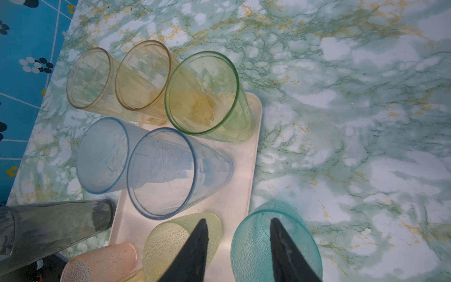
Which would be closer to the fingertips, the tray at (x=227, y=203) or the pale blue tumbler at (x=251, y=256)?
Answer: the pale blue tumbler
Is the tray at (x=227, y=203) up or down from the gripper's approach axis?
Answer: down
